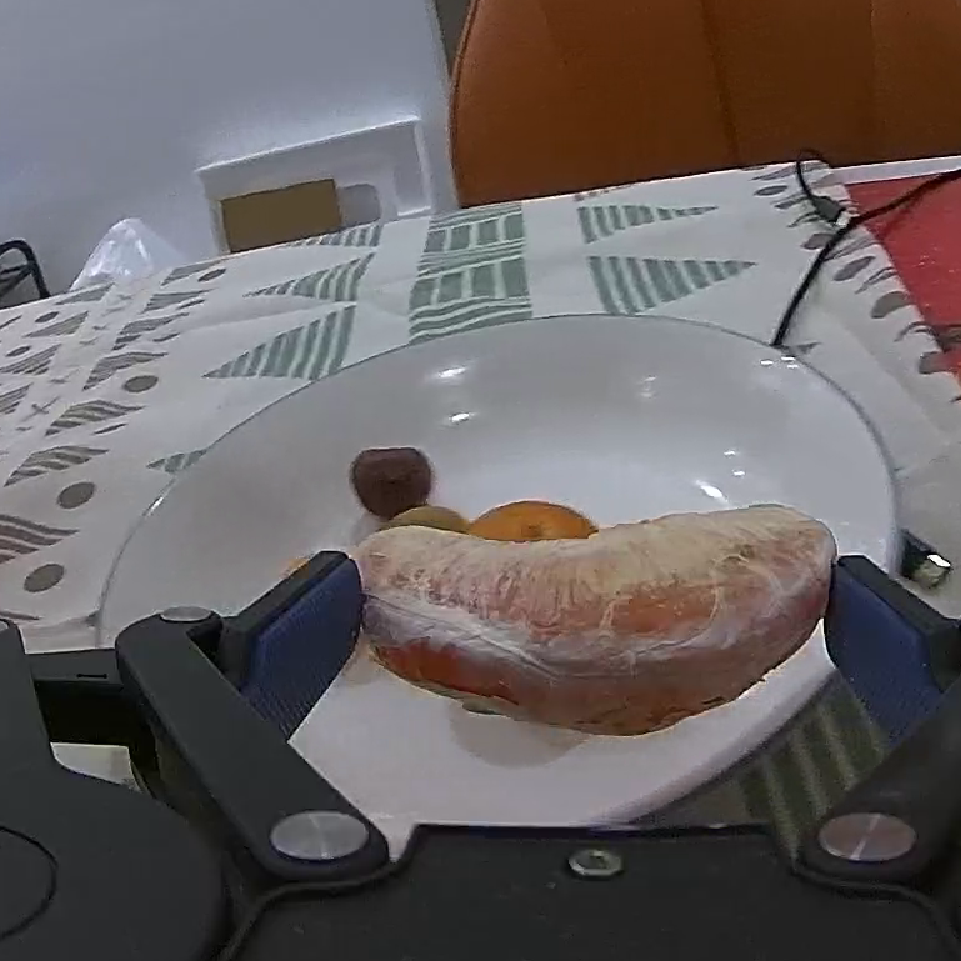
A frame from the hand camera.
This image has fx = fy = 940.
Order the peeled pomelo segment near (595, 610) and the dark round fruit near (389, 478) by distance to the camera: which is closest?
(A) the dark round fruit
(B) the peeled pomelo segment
B
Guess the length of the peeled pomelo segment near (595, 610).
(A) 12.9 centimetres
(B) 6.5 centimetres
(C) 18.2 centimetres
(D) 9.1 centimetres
B
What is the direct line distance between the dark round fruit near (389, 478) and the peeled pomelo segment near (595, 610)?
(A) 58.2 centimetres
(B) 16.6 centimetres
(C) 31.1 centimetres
B
